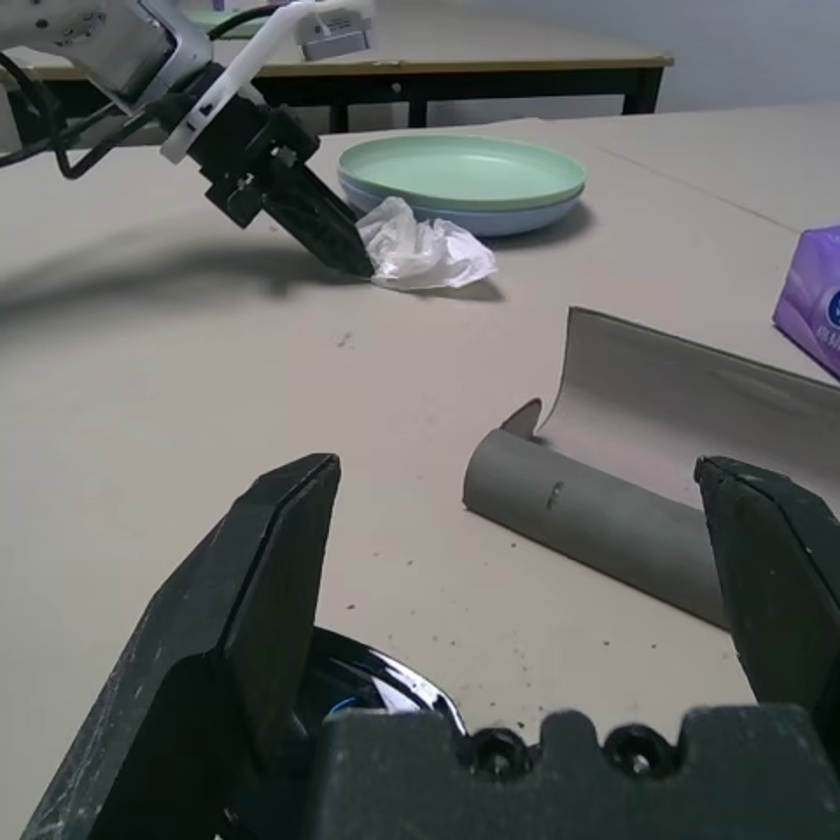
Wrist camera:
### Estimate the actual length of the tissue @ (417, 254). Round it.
Approximately 8cm

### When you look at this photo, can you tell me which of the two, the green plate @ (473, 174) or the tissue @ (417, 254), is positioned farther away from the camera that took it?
The green plate

